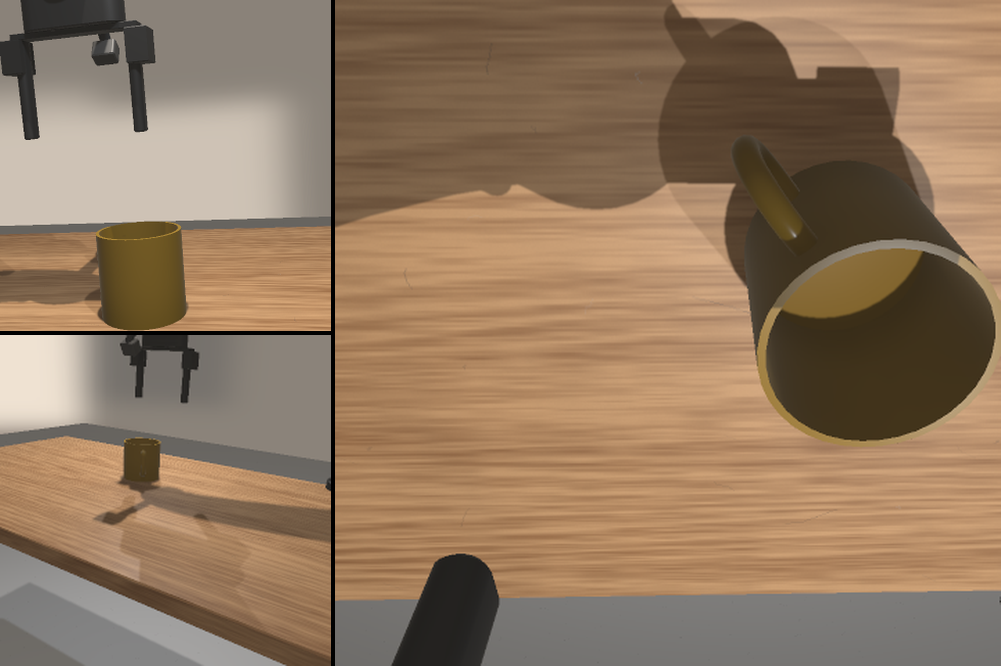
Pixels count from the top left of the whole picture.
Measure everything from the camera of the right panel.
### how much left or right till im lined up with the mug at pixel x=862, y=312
right: 2.5in

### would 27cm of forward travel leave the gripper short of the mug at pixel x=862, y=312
no

